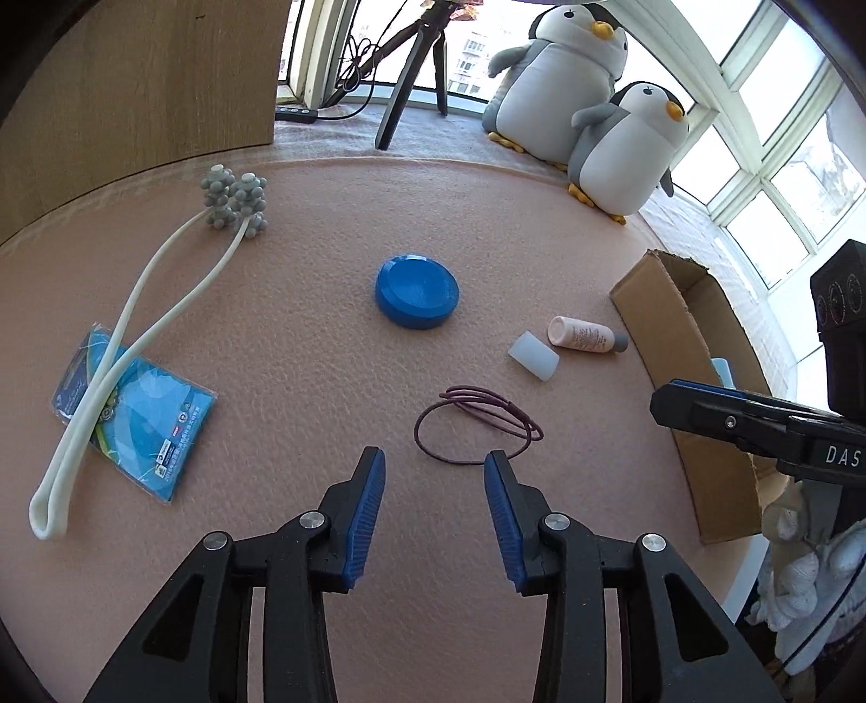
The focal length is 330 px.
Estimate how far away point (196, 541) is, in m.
0.105
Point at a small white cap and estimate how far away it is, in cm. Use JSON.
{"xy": [530, 352], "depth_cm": 20.0}
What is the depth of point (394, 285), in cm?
18.5
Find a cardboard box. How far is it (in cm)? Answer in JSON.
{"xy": [677, 316], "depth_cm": 20.9}
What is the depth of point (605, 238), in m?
0.341
